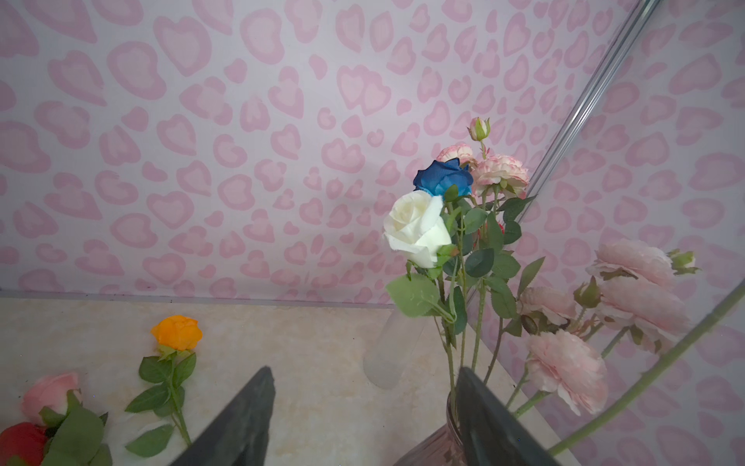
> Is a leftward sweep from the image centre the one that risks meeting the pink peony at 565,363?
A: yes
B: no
B
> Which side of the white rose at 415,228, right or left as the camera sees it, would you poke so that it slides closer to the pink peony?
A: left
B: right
A
